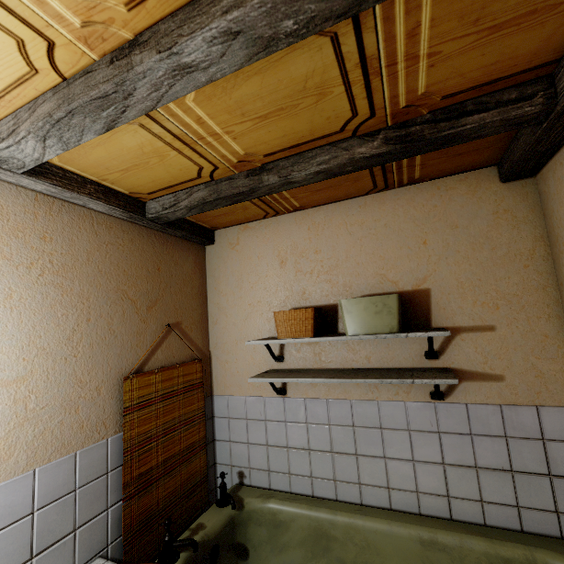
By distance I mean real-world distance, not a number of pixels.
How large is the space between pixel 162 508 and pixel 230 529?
49cm

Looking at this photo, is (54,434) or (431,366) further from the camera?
(431,366)

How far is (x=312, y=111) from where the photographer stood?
1.26m

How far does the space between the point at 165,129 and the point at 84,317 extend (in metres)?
1.11

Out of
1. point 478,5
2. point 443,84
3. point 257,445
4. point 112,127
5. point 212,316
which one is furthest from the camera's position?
point 212,316

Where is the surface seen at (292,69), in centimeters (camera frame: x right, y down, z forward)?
(4, -75, 104)

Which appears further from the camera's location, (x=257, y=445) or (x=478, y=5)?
(x=257, y=445)

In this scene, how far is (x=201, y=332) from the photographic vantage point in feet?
8.31

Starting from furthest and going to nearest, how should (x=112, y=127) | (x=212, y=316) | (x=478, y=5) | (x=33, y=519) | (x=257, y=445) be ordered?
(x=212, y=316) > (x=257, y=445) > (x=33, y=519) > (x=112, y=127) > (x=478, y=5)

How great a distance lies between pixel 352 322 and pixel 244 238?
123 centimetres

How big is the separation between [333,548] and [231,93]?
2622 mm

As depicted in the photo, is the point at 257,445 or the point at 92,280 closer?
the point at 92,280

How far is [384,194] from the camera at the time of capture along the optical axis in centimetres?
214

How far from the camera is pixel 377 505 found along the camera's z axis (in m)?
1.97

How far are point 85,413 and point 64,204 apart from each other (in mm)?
1148

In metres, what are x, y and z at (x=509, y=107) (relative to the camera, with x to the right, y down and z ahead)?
(0.93, -0.72, 1.21)

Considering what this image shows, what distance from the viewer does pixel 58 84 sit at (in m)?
1.02

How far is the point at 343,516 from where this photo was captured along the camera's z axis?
192 centimetres

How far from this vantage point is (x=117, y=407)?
1.74m

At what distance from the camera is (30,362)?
1373 mm

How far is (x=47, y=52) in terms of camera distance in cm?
90

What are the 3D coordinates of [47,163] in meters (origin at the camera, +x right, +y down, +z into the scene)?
(-1.17, -0.59, 1.45)

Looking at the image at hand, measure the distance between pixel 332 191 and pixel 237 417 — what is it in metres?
1.94
